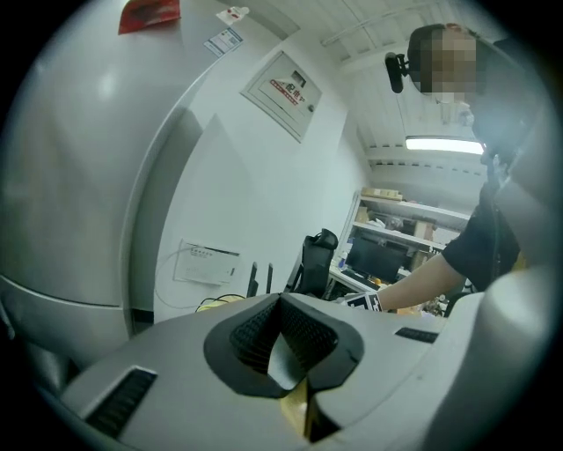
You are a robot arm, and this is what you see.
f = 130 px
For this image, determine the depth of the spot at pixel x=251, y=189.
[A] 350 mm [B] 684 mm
[B]
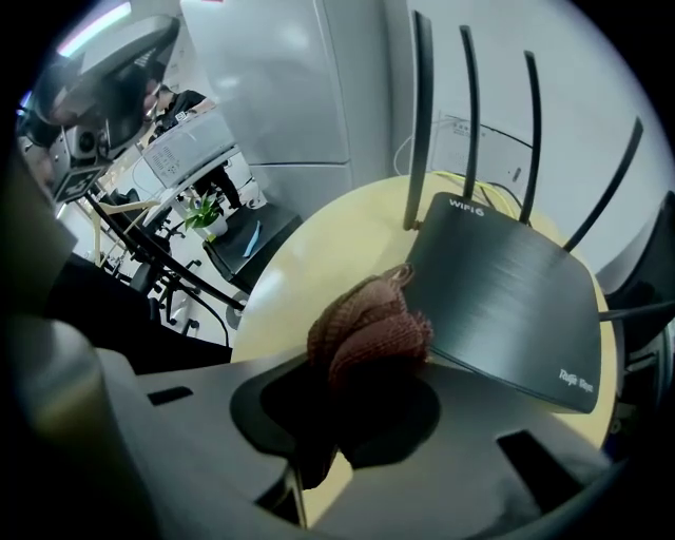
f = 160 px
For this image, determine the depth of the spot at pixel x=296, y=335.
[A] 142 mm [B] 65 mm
[A]
